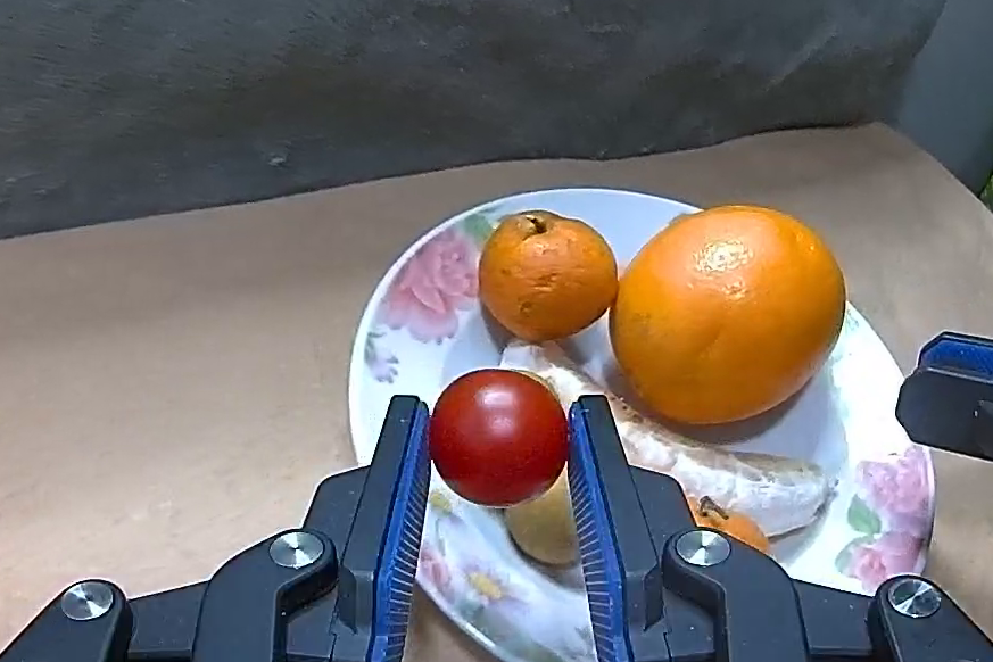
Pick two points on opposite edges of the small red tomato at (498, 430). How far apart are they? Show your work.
Physical span ≈ 2.4 cm
Opposite edges: (498, 369), (498, 506)
Apparent span = 506 - 369 = 137 px
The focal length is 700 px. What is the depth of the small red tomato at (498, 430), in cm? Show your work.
Depth = focal length × physical span / apparent span = 700 × 2.4 / 137 = 12.3 cm
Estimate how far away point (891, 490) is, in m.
0.179
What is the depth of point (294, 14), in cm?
20.8
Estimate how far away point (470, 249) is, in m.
0.224
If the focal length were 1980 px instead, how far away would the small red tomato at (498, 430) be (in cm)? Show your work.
Depth = focal length × physical span / apparent span = 1980 × 2.4 / 137 = 34.7 cm
